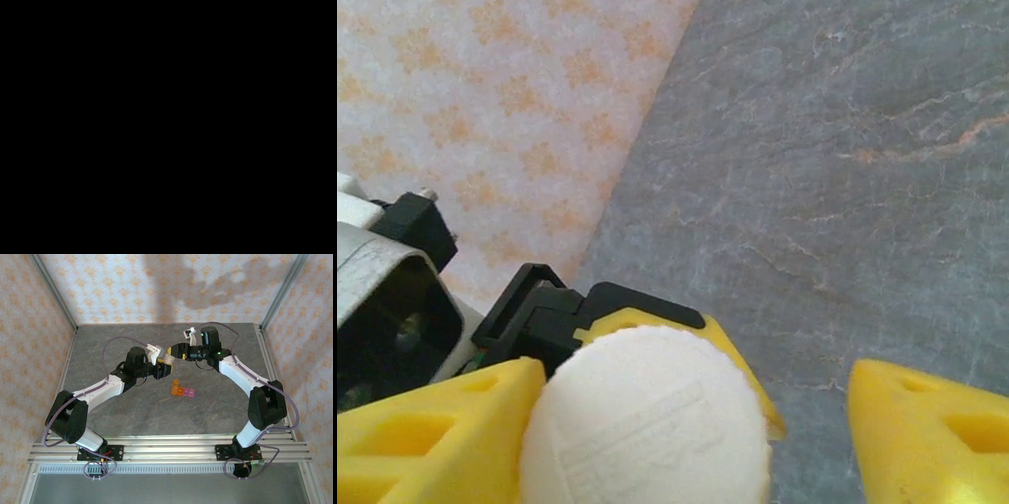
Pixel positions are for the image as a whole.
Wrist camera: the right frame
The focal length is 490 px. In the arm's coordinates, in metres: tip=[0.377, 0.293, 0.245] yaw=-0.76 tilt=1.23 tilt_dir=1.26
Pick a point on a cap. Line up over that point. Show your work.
Cap: at (645, 416)
Where the gripper would land: (699, 383)
Offset right in the image ~ 0.001 m
Offset up in the image ~ -0.007 m
Image right, in the arm's axes = (cos(yaw), sin(yaw)) = (cos(-0.76), sin(-0.76)) = (0.725, -0.689)
Image up, in the arm's axes = (-sin(yaw), cos(yaw)) = (0.689, 0.725)
Move = offset right * image right + offset up * image up = 0.001 * (0.725, -0.689) + (-0.007) * (0.689, 0.725) = (-0.004, -0.006) m
New position = tip + move = (0.377, 0.293) + (-0.004, -0.006) = (0.373, 0.287) m
Distance to move = sqrt((-0.004)**2 + (-0.006)**2) = 0.007 m
Lined up already (within 0.02 m)? 0.007 < 0.02, so yes
